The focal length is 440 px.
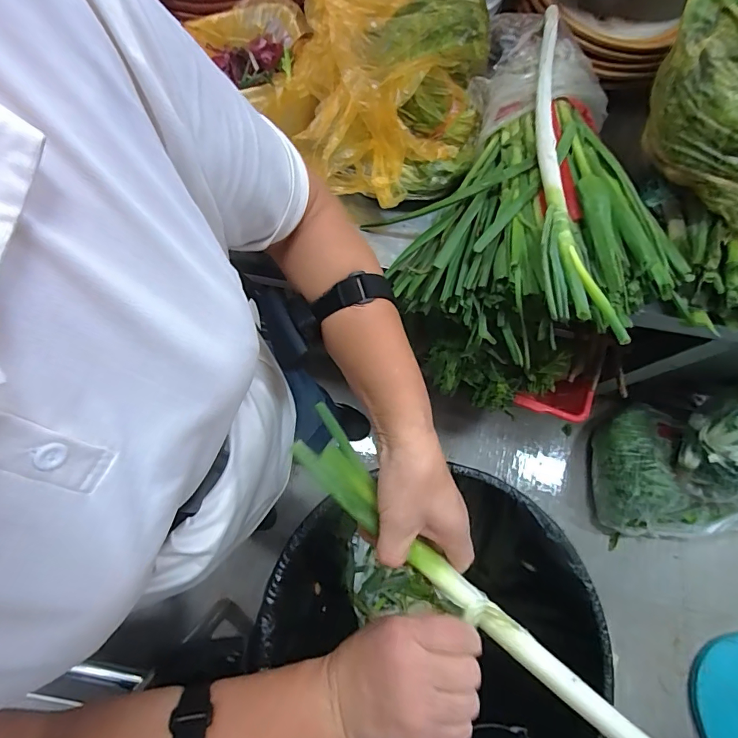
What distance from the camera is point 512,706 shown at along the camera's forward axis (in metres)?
0.699

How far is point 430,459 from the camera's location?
1.086 feet

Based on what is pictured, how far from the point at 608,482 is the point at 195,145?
4.805 ft

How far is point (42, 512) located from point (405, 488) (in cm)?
21.9

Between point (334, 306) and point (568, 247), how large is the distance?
33.5cm

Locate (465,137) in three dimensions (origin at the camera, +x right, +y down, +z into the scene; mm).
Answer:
(154, -376, 690)

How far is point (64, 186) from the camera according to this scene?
16.6cm

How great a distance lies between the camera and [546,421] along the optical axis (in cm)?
155.5

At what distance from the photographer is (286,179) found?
311mm

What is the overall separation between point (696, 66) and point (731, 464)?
3.529ft

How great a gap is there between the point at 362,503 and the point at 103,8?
13.18 inches

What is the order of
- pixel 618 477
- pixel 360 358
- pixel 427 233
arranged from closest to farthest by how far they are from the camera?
pixel 360 358 < pixel 427 233 < pixel 618 477

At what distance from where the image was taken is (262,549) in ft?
4.313

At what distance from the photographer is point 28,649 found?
189 mm

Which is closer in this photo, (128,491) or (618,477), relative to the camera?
(128,491)

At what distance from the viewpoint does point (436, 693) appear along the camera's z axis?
318 mm

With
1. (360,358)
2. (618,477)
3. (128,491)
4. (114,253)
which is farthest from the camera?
(618,477)

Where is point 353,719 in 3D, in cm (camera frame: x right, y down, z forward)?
(-1.2, 24.6, 32.8)

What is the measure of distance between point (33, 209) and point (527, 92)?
71.5 centimetres

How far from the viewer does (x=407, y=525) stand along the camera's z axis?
0.326m

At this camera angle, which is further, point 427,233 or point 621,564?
point 621,564

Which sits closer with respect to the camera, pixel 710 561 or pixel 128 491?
pixel 128 491

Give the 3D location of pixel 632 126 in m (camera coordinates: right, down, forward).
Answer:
(0.476, -0.445, 0.793)
